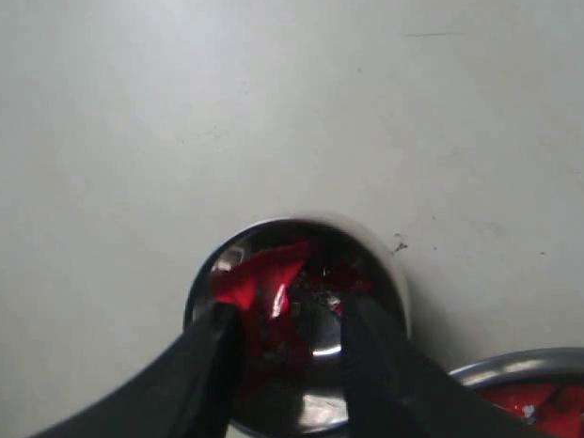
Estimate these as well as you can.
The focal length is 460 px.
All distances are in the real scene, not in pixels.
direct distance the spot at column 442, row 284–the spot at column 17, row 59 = 251 mm.
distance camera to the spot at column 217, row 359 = 92 mm.
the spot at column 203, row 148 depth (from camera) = 231 mm.
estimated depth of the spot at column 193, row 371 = 80 mm.
